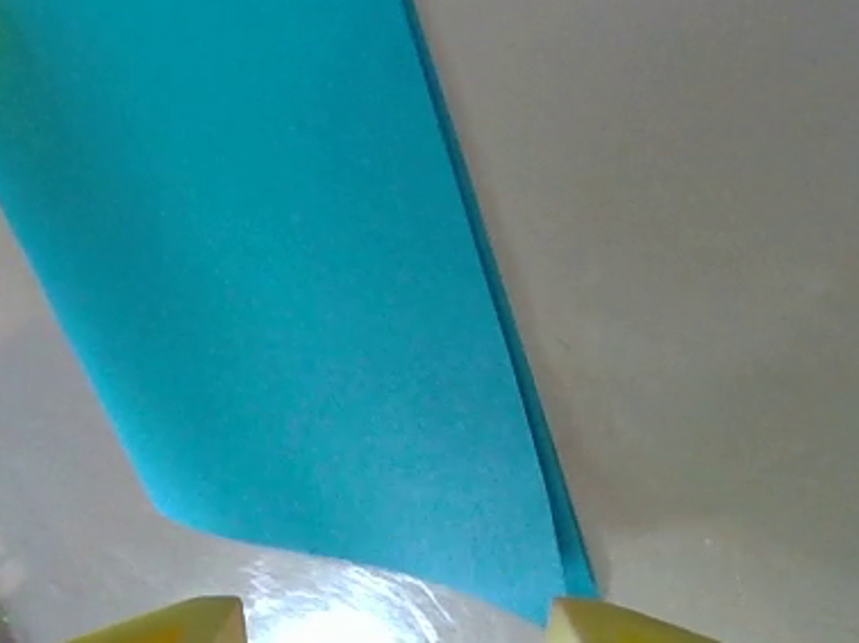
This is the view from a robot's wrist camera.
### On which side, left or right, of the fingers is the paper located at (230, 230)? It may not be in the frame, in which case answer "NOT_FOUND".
Left, that's it.

